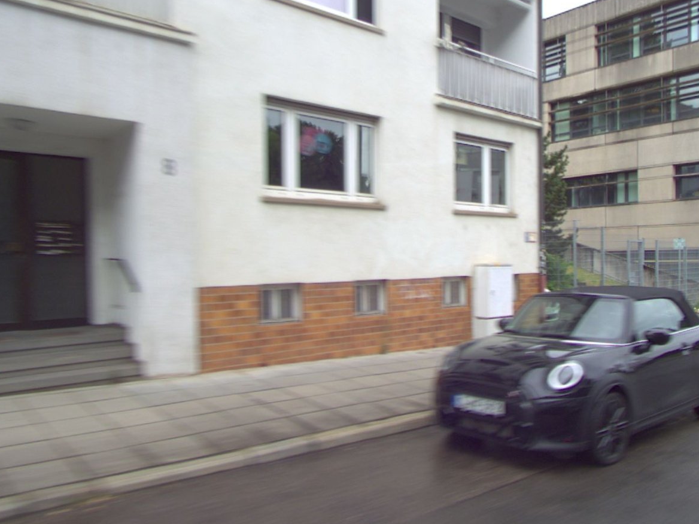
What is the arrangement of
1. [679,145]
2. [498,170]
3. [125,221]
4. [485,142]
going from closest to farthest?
[125,221], [485,142], [498,170], [679,145]

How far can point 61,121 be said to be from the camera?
7042mm

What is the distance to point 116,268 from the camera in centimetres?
794

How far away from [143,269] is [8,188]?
6.69 ft

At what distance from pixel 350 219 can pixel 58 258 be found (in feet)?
13.5

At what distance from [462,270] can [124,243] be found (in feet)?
19.4

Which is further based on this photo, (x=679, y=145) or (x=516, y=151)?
(x=679, y=145)

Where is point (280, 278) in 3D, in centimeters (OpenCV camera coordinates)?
(-97, 22, 839)

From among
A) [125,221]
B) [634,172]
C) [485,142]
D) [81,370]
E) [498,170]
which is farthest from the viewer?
[634,172]

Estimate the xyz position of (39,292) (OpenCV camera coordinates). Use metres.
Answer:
(-3.97, 0.37, 7.70)

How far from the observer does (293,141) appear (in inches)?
344

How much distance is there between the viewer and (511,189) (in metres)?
12.0

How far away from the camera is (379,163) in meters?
9.74

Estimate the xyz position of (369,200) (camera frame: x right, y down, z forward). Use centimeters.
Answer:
(33, -95, 960)

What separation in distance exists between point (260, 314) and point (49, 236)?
349 cm

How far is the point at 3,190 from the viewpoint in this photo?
7.44 metres

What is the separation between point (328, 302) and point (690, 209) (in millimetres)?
26948

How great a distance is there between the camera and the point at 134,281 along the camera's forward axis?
23.7ft

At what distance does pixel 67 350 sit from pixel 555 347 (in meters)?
5.52

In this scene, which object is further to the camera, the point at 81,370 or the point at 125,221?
the point at 125,221

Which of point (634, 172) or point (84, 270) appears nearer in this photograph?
point (84, 270)

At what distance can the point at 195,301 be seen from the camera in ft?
24.8

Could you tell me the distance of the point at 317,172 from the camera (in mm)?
12726
